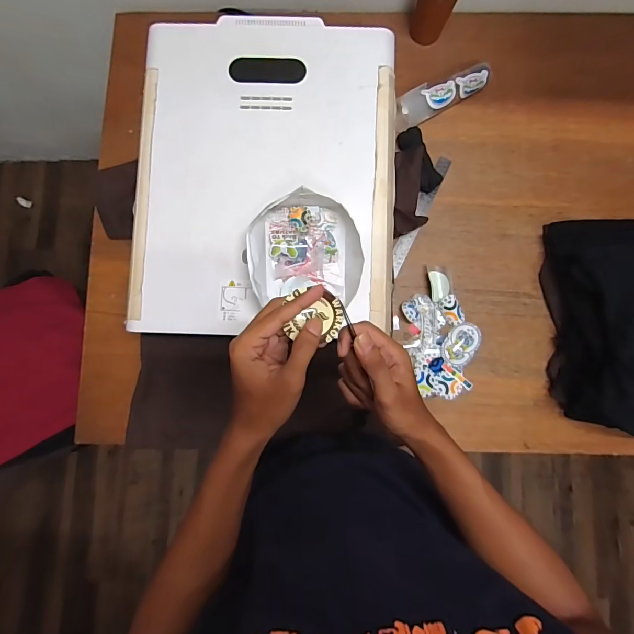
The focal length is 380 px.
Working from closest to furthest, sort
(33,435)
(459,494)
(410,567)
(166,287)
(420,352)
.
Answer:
1. (410,567)
2. (459,494)
3. (166,287)
4. (420,352)
5. (33,435)

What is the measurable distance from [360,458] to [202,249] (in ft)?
1.222

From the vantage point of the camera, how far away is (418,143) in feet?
2.402

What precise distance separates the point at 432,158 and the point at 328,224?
32.5cm

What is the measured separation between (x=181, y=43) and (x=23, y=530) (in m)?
1.702

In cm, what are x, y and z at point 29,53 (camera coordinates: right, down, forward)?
(-114.9, -105.5, 142.2)

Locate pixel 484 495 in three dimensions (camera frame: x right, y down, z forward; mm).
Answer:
(166, 175, 389)

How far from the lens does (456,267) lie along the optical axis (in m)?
0.733

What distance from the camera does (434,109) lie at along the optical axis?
2.328ft

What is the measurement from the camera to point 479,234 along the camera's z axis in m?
0.739

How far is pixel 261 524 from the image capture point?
0.393m

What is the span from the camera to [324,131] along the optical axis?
22.57 inches

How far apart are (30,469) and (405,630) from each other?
1576 mm

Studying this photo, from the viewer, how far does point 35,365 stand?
989 millimetres

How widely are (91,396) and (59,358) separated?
422 millimetres

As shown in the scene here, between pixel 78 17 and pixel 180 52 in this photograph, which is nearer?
pixel 180 52

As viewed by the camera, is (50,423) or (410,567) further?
(50,423)

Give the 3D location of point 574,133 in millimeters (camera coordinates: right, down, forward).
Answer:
(523, -375, 745)

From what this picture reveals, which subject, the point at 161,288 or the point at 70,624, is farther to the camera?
the point at 70,624

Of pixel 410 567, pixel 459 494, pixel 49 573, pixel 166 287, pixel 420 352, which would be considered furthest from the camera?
pixel 49 573

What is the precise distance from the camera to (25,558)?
1420 millimetres

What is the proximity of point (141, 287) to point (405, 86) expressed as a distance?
0.684 m

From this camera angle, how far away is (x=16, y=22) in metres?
1.362
